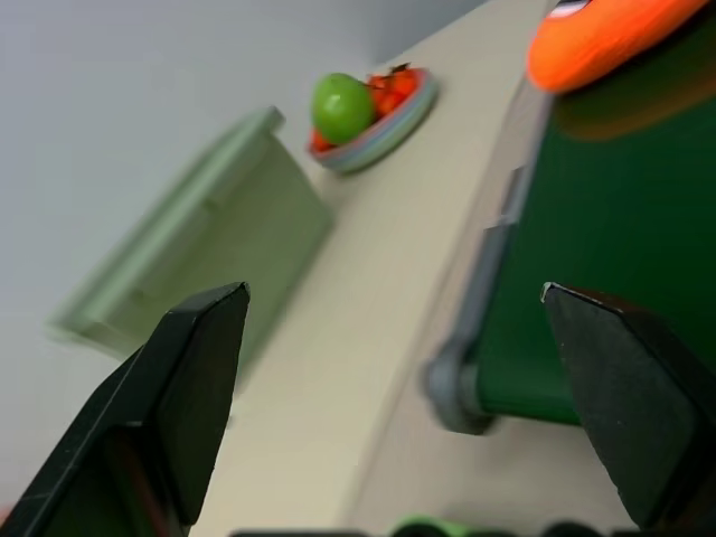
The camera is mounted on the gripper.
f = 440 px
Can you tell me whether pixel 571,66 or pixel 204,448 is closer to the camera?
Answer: pixel 204,448
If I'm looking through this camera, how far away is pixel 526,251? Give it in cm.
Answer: 19.3
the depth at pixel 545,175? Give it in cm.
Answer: 21.9
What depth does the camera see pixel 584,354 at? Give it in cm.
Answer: 8.7
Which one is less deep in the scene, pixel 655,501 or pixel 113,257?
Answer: pixel 655,501
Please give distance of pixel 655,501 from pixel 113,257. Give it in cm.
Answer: 48.5
